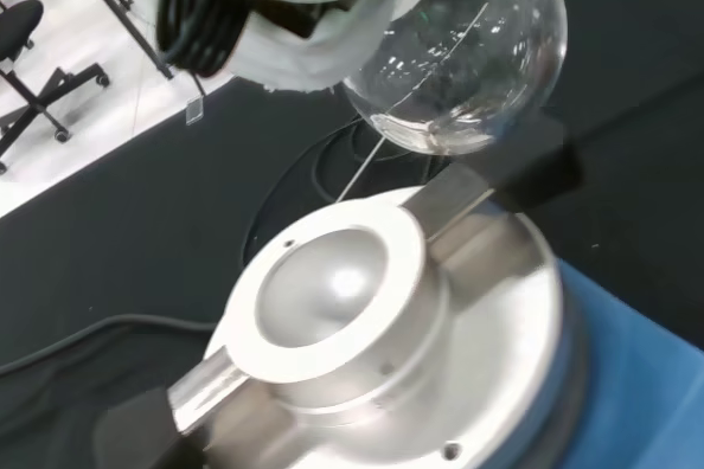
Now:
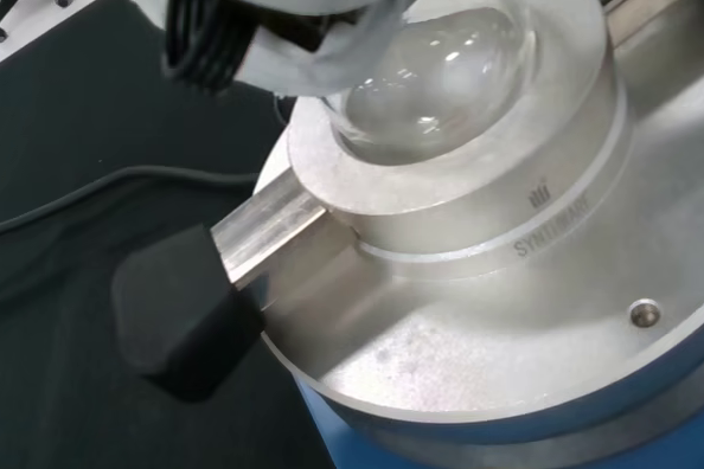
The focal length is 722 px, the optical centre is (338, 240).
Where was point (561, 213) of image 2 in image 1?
[403, 378]
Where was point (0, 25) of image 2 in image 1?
[1, 159]
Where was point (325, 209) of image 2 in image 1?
[247, 376]
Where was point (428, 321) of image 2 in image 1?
[319, 456]
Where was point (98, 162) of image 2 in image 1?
[89, 310]
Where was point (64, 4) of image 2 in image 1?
[63, 139]
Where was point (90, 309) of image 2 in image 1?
[77, 444]
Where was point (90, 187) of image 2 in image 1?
[81, 333]
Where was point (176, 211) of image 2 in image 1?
[154, 354]
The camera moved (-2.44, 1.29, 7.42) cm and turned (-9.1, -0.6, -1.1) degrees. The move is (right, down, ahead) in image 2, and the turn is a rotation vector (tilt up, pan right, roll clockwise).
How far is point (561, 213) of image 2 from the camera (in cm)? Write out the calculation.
Same point in image 1: (403, 378)
Lens distortion: small
With the camera's turn undone = (403, 378) rotated by (9.1, 0.6, 1.1) degrees = (408, 263)
Disparity in x = 408 - 561 = -153 px
Pixels from centre = 408 - 338 = 70 px
Depth = (focal length * move right - pixels from centre * move ahead) / disparity = (722 * (-2.44) - 70 * 7.42) / (-153) = (-1761.68 - 519.4) / (-153) = -2281.08 / (-153) = 14.9 cm
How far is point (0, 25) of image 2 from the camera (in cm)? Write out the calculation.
Same point in image 1: (1, 159)
Lens distortion: small
With the camera's turn undone = (1, 159) rotated by (9.1, 0.6, 1.1) degrees = (2, 34)
Disparity in y = 34 - 25 = 9 px, too small to triangulate
Estimated depth ~ 298.8 cm
